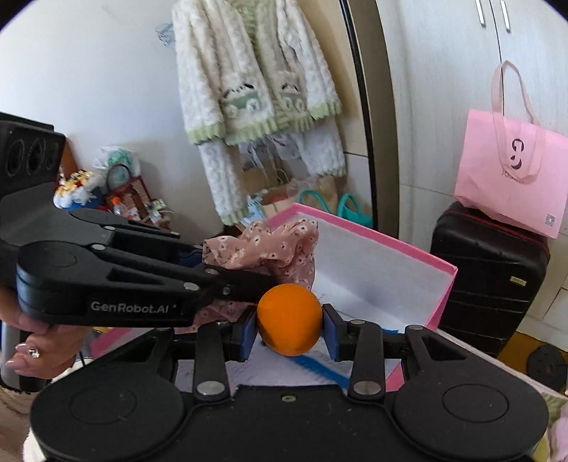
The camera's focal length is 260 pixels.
What depth would a depth sensor at the camera report for pixel 121,203?
about 94.3 centimeters
Find the real distance, not the image one, between pixel 343,331 and the orange ball at 289,315.
about 3.0 centimeters
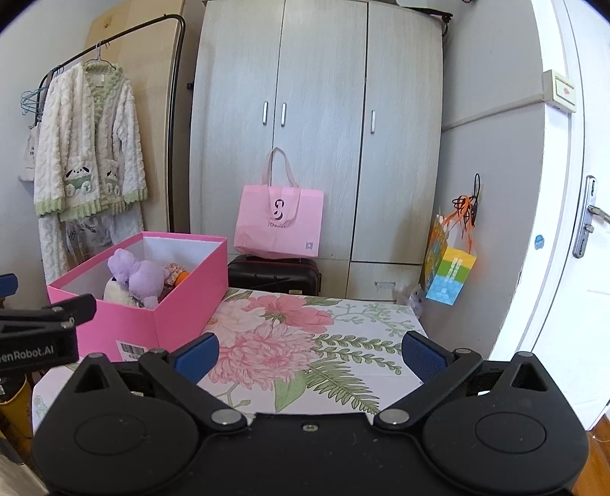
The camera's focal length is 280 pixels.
What depth would a depth sensor at the camera report for the floral tablecloth at 343,324?
about 48.4 centimeters
Find the real distance, not the image one, between the floral tablecloth at 343,324 and pixel 283,51.
about 106.0 centimeters
